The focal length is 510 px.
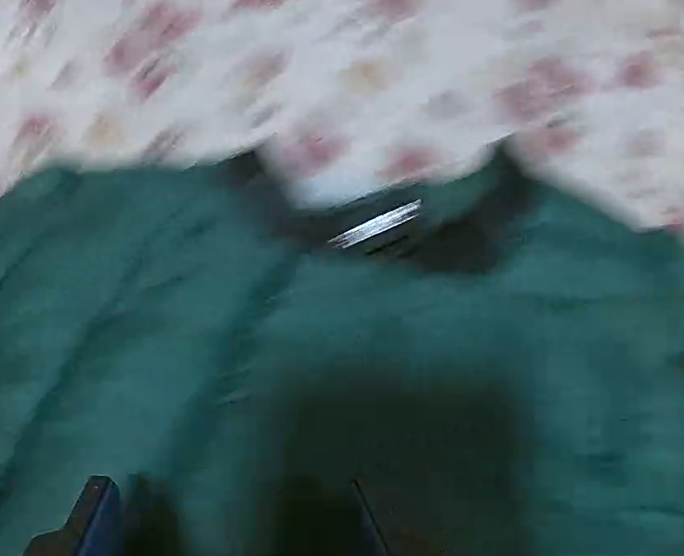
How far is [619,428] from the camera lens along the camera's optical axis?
20.9cm

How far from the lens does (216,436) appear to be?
19.0 centimetres

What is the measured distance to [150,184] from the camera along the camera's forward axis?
0.861ft

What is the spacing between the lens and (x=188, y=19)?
0.300m

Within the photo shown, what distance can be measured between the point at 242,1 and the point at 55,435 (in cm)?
28.2

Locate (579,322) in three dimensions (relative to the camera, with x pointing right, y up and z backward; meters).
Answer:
(0.122, -0.017, -0.239)

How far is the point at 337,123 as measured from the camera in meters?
0.311

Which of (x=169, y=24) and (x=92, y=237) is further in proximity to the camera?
(x=169, y=24)

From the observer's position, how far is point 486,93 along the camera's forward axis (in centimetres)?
30.6

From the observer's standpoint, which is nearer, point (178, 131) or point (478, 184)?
point (478, 184)

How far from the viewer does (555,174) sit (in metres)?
0.312

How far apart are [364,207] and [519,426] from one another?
12.7cm

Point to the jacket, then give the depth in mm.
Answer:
(383, 336), 225 mm

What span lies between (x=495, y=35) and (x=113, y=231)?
0.876 ft

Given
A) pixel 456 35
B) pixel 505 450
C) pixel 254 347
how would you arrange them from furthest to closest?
pixel 456 35, pixel 254 347, pixel 505 450

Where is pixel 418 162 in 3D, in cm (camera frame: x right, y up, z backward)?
(4.9, 7.2, -31.3)

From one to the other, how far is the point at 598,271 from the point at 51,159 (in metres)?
0.353

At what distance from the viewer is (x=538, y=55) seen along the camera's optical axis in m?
0.302
